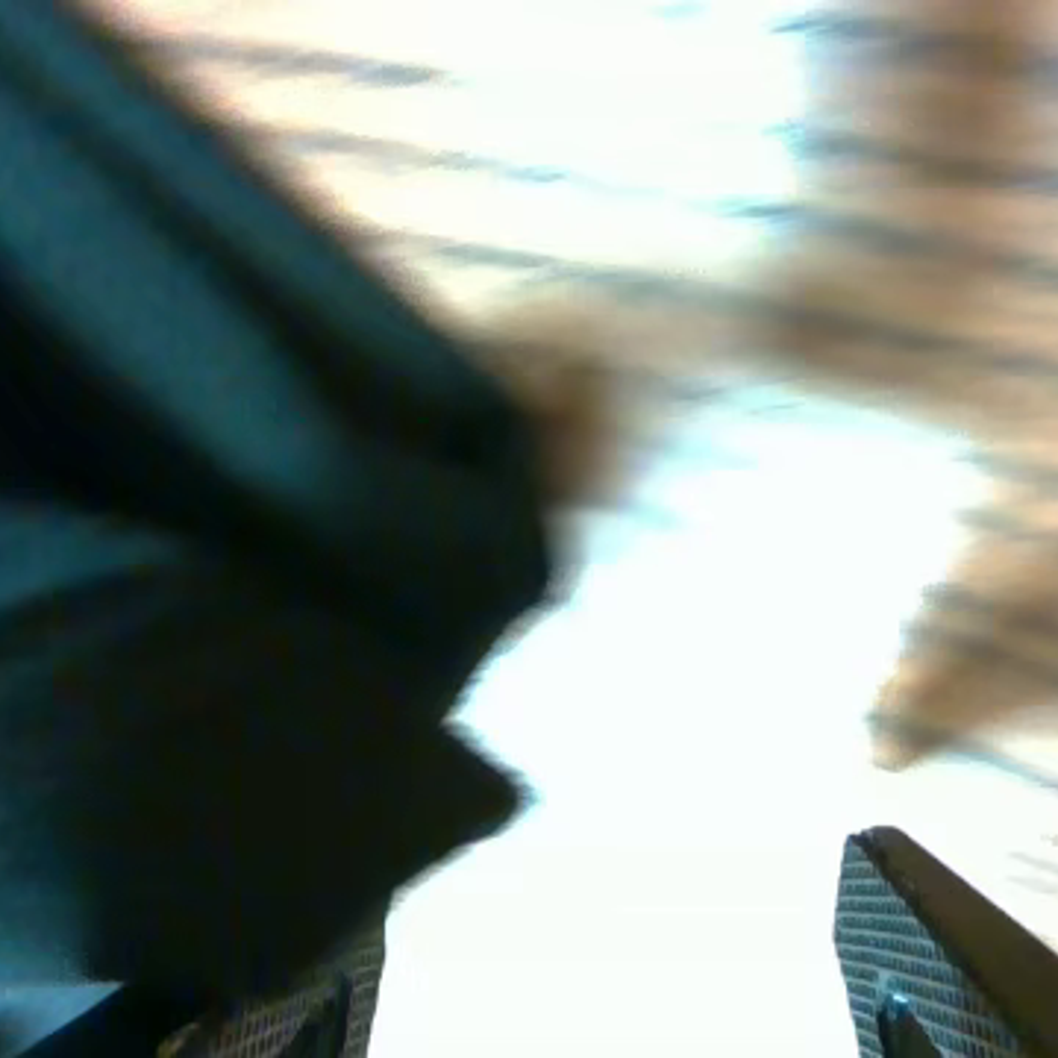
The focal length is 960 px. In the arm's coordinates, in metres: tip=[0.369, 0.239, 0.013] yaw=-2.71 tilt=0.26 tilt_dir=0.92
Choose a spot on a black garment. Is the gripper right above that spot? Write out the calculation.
Black garment: pixel (110, 548)
Where the gripper would land: (647, 738)
Gap right in the image ~ -0.052 m
Gap up in the image ~ 0.027 m
Image right, in the arm's axes = (cos(yaw), sin(yaw)) = (cos(-2.71), sin(-2.71)) = (-0.908, -0.418)
Image up, in the arm's axes = (-sin(yaw), cos(yaw)) = (0.418, -0.908)
Move = gap right * image right + gap up * image up = -0.052 * (-0.908, -0.418) + 0.027 * (0.418, -0.908) = (0.059, -0.003) m
Goal = tip + move = (0.369, 0.239) + (0.059, -0.003) = (0.428, 0.236) m
Distance to move = sqrt(0.059**2 + (-0.003)**2) = 0.059 m
Lined up (within 0.02 m)? 0.059 >= 0.02, so no
